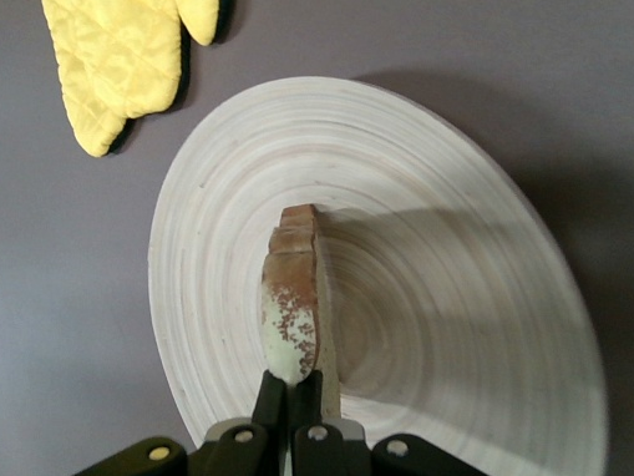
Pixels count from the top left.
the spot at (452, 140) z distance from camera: 194 mm
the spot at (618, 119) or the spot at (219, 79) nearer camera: The spot at (618, 119)
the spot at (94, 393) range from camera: 570 mm
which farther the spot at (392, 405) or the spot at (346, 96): The spot at (392, 405)
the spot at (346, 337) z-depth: 288 mm
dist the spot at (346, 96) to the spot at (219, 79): 145 mm
